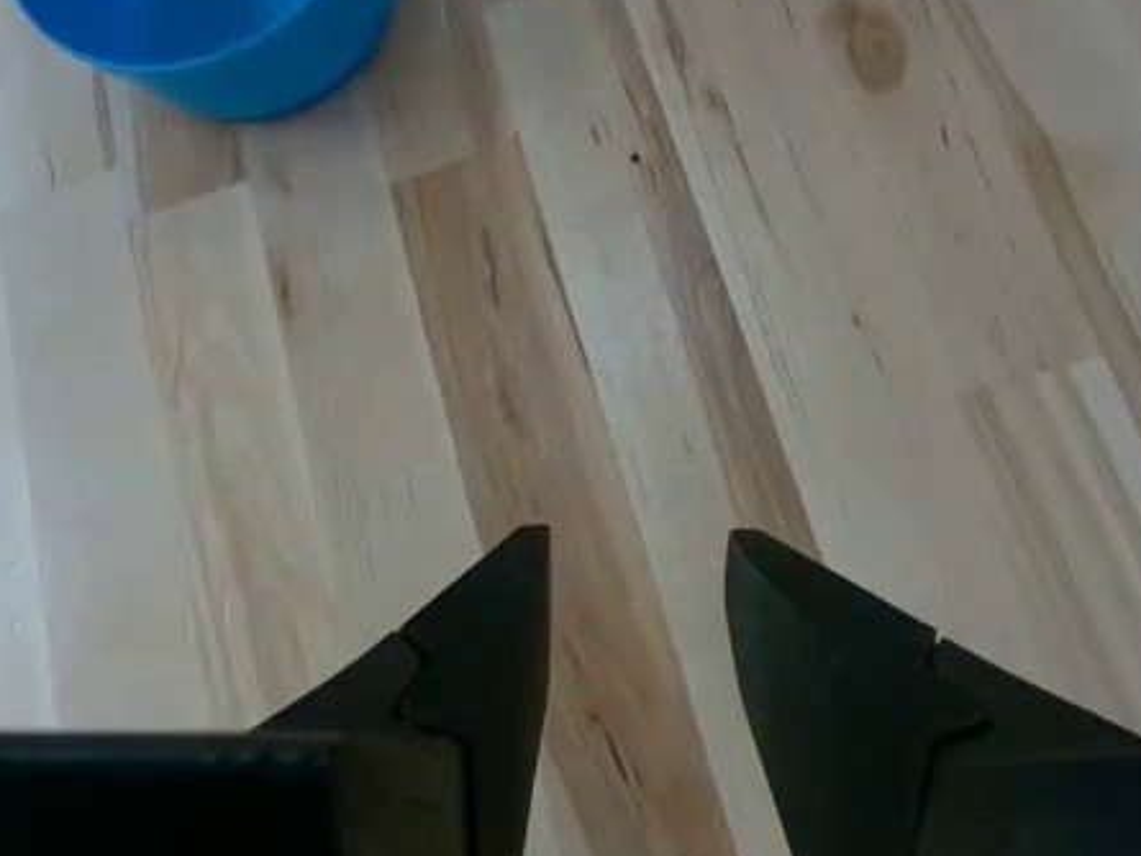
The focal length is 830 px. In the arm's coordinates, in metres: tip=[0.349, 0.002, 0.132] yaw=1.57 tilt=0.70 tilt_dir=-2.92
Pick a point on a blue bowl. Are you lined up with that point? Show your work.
Blue bowl: pixel (144, 21)
Where the gripper would land, going straight down: (692, 652)
Gap right in the image ≈ -0.175 m
Gap up in the image ≈ 0.211 m
Image right, in the arm's axes = (cos(yaw), sin(yaw)) = (cos(1.57), sin(1.57)) = (0.001, 1.000)
Image up, in the arm's axes = (-sin(yaw), cos(yaw)) = (-1.000, 0.001)
Move = gap right · image right + gap up · image up = -0.175 · (0.001, 1.000) + 0.211 · (-1.000, 0.001) = (-0.211, -0.175) m
Target = tip + move = (0.349, 0.002) + (-0.211, -0.175) = (0.138, -0.173) m
Distance to move = √((-0.211)² + (-0.175)²) = 0.274 m
Lined up (within 0.02 m)? 0.274 ≥ 0.02, so no
